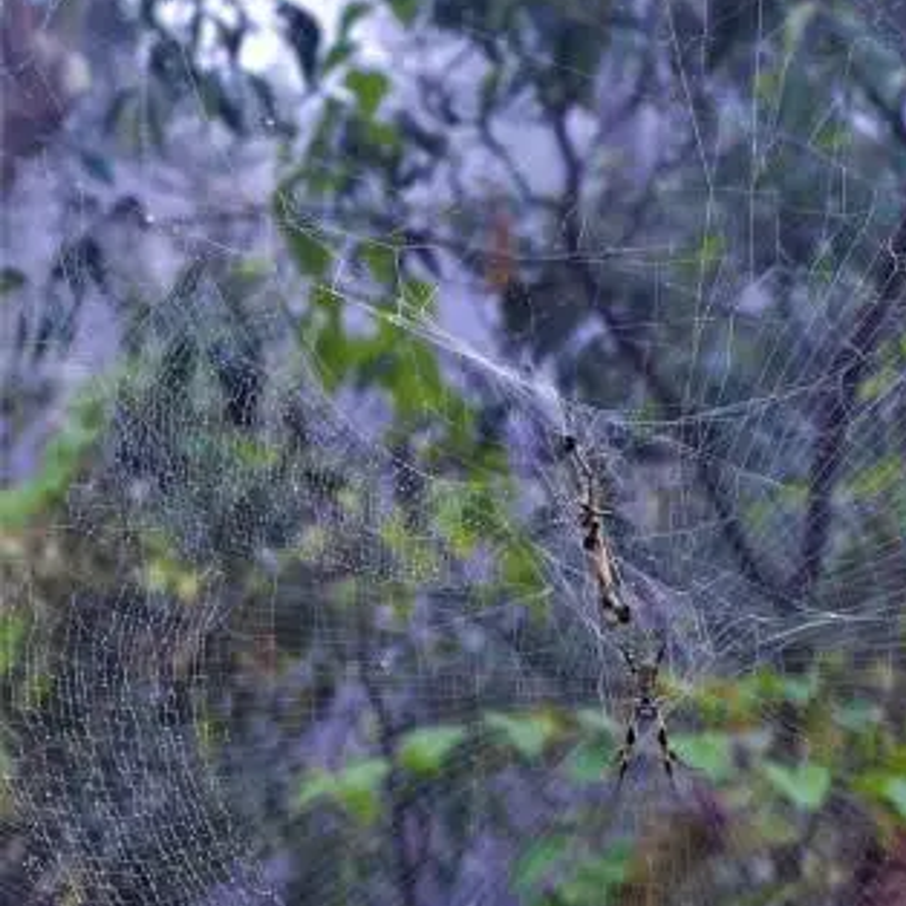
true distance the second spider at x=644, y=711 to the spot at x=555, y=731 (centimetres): 5.0
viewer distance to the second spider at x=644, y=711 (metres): 1.421
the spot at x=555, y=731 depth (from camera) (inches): 56.9
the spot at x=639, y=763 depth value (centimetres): 144.3
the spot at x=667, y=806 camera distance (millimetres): 1459
